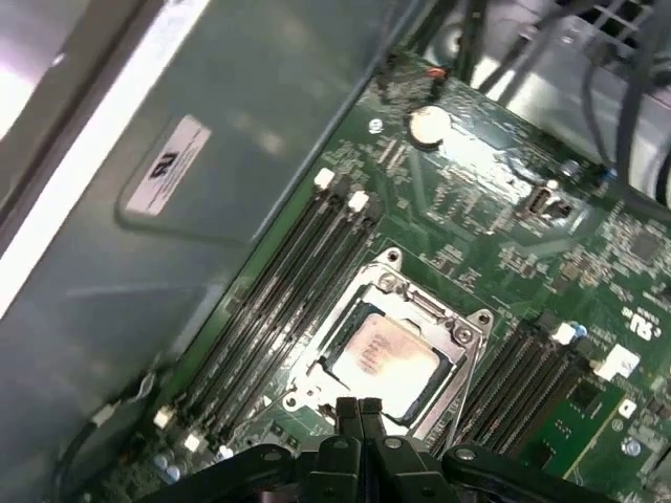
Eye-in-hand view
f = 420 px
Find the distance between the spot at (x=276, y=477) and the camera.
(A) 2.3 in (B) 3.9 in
B
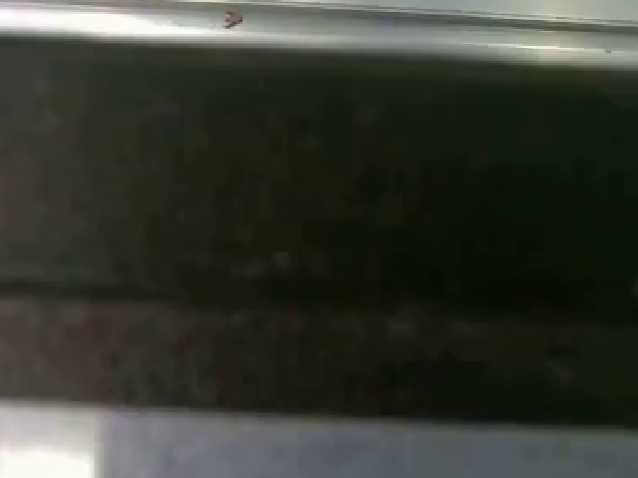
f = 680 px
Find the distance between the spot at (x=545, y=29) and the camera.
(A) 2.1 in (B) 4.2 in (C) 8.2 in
C
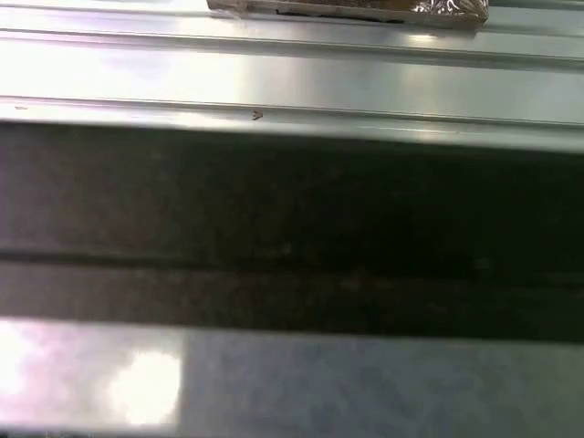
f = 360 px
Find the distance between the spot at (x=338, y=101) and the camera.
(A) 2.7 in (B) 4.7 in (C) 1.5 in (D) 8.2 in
D
